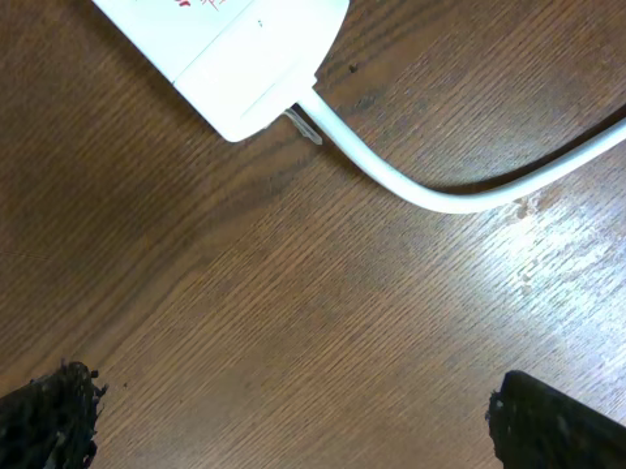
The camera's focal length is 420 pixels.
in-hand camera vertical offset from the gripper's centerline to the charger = up by 68mm
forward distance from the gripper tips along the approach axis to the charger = 81mm
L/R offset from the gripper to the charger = left by 21mm
